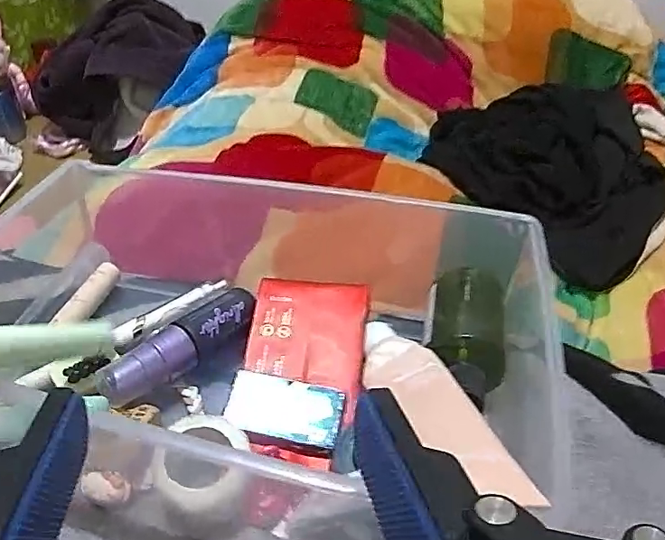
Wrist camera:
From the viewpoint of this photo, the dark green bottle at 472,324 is 24.7cm away.
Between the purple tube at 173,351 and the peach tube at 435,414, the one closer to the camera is the peach tube.
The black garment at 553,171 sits 58.4cm from the camera.
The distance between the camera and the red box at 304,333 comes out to 25.9cm.
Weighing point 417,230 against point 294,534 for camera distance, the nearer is point 294,534.
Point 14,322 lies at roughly 25.6cm from the camera.
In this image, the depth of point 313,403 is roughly 23.5cm.
